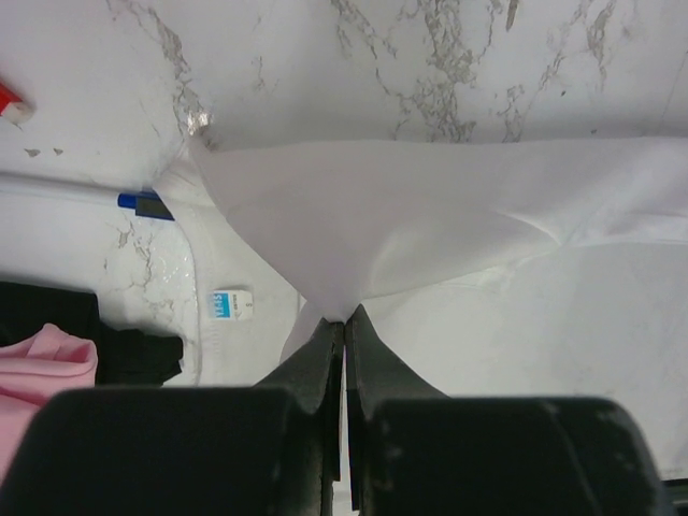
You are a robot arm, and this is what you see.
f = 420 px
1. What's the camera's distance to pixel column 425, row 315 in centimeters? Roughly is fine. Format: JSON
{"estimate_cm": 33}
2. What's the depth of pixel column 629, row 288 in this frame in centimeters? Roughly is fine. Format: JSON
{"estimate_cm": 36}
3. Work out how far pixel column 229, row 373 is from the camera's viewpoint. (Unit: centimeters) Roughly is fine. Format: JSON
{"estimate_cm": 32}
